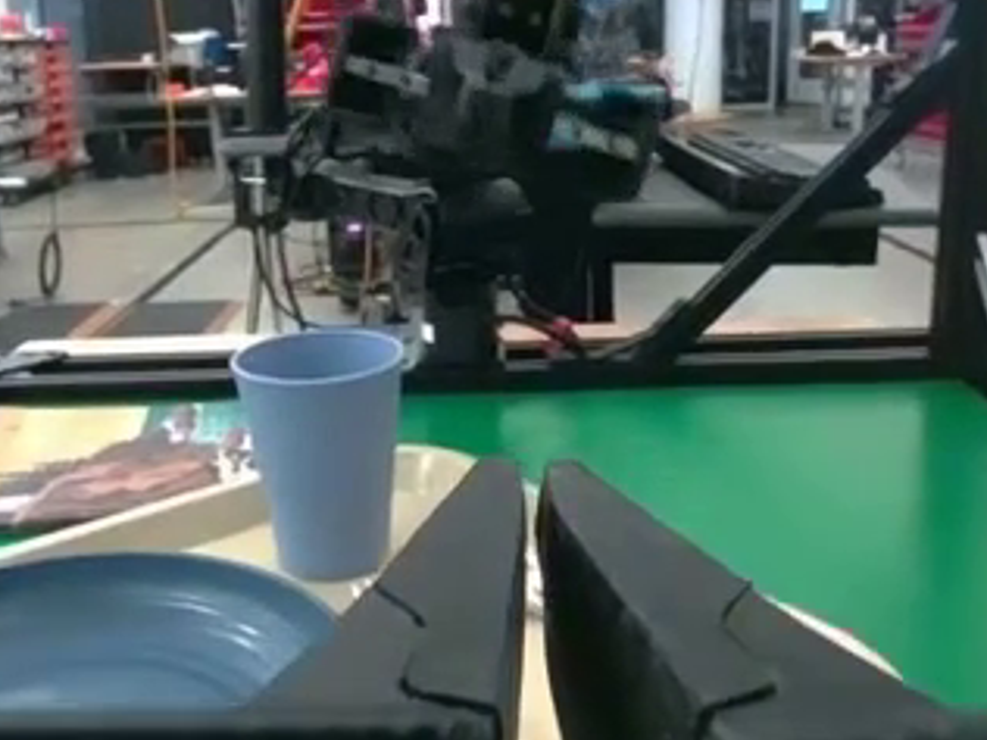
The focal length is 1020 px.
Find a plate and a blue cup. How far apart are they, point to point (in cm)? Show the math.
Plate: at (110, 629), depth: about 43.0 cm
Blue cup: at (326, 469), depth: about 46.6 cm
Offset across the image: about 10.8 cm
Depth offset = 46.6 - 43.0 = 3.6 cm
Distance = sqrt(offset across the image^2 + depth offset^2) = sqrt(10.8^2 + 3.6^2) = 11.4 cm
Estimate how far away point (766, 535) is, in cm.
52.1
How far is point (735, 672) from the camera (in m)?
0.062
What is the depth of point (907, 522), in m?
0.530
